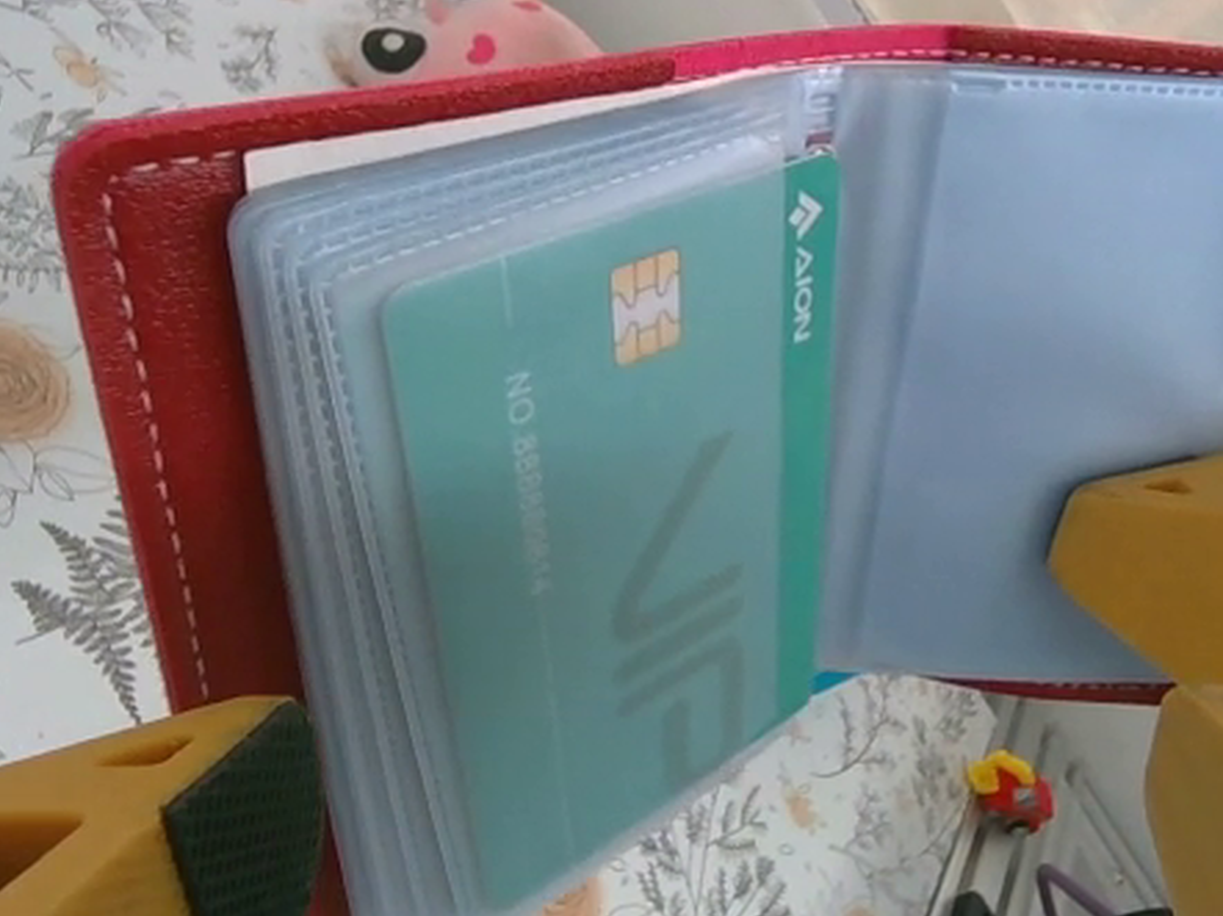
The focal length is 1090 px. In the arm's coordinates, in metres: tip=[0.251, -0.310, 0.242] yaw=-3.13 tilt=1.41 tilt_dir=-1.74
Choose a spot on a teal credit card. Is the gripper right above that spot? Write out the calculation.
Teal credit card: pixel (623, 535)
Going straight down, the gripper lands at: (419, 900)
Gap right in the picture ~ -0.003 m
Gap up in the picture ~ 0.030 m
Picture right, in the arm's axes = (cos(yaw), sin(yaw)) = (cos(-3.13), sin(-3.13)) = (-1.000, -0.012)
Picture up, in the arm's axes = (-sin(yaw), cos(yaw)) = (0.012, -1.000)
Move = gap right * picture right + gap up * picture up = -0.003 * (-1.000, -0.012) + 0.030 * (0.012, -1.000) = (0.003, -0.030) m
New position = tip + move = (0.251, -0.310) + (0.003, -0.030) = (0.254, -0.340) m
Length of the move = sqrt(0.003**2 + (-0.030)**2) = 0.030 m
Lined up (within 0.02 m)? 0.030 >= 0.02, so no
